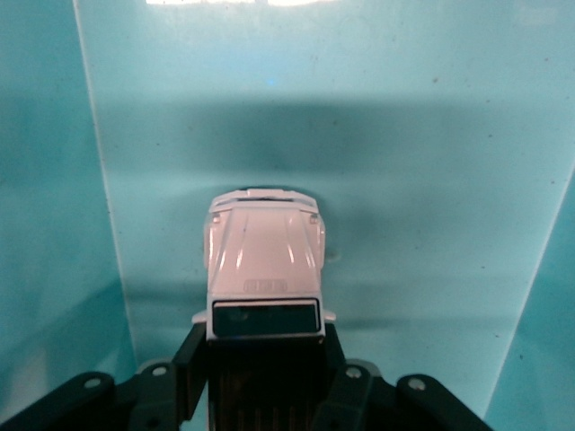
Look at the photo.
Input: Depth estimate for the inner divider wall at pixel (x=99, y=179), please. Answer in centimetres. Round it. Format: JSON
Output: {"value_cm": 16}
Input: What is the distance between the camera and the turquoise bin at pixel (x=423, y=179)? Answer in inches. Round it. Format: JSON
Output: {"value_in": 6}
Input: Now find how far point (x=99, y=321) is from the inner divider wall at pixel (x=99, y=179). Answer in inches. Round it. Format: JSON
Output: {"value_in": 3}
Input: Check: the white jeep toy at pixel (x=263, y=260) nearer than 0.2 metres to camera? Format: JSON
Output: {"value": true}
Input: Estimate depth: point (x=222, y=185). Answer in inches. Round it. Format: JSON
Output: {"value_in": 6}
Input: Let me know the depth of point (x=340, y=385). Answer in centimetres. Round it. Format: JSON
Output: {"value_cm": 11}
